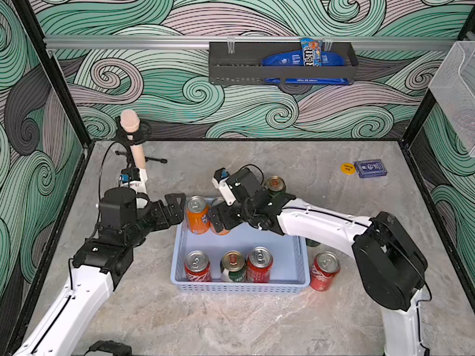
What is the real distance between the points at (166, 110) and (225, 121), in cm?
21.2
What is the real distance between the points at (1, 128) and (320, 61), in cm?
83.0
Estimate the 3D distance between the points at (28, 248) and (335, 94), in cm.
104.2
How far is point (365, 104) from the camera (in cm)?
117.1
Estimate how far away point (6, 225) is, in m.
0.845
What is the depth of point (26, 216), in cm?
92.7
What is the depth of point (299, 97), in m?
1.152
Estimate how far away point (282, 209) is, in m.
0.669
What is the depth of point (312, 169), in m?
1.156
